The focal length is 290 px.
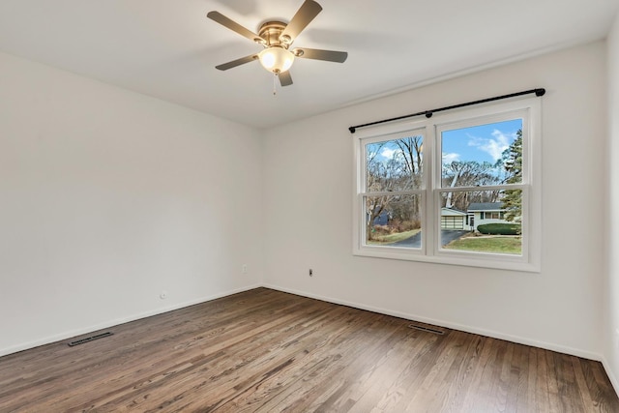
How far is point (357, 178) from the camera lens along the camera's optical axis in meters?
3.89

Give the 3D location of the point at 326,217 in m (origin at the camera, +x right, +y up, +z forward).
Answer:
(0.24, -0.15, 4.19)

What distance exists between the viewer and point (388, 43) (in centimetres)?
248

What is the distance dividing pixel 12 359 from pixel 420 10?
428 centimetres

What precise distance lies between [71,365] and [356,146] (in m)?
3.63

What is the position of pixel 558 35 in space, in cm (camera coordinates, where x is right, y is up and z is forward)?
(201, 138, 237)

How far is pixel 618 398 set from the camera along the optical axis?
1946 mm

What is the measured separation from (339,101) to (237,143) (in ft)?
5.83

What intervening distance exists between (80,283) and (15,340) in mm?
627

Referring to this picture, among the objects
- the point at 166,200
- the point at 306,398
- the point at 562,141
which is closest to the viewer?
the point at 306,398

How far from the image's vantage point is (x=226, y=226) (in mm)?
4441

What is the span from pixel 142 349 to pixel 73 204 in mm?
1611

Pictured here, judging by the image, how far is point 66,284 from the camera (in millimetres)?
2920

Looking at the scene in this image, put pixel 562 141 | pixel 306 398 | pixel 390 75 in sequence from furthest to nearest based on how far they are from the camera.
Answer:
pixel 390 75 > pixel 562 141 > pixel 306 398

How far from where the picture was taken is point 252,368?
2.37 m

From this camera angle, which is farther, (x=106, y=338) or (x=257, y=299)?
(x=257, y=299)

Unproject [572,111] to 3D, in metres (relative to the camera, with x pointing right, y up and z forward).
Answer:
(2.26, 0.81, 2.53)

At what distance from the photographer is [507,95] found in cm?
280

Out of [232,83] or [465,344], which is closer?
[465,344]

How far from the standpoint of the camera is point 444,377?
87.3 inches

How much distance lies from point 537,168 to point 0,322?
493 centimetres

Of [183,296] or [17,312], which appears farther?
[183,296]

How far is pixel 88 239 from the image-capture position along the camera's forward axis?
307 centimetres
